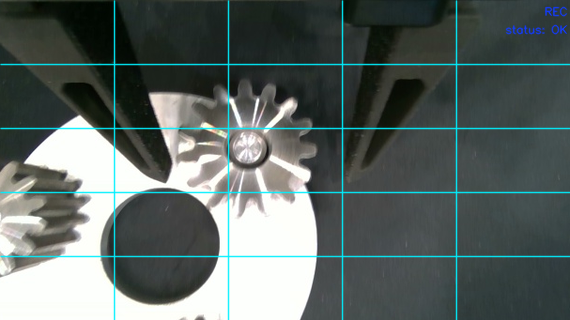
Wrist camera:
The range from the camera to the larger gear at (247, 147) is 0.11 meters.
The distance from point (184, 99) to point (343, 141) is 0.08 meters.
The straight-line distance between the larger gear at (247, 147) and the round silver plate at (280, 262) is 0.06 meters.
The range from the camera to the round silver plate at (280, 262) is 0.14 meters.
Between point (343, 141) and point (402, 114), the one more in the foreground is point (402, 114).
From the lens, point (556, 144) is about 0.17 meters away.
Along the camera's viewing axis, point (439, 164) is 0.16 meters out.
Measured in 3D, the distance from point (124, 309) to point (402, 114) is 0.13 meters.
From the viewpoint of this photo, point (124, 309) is 0.13 meters away.
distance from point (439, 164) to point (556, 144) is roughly 0.07 meters
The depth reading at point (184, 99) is 0.14 meters.
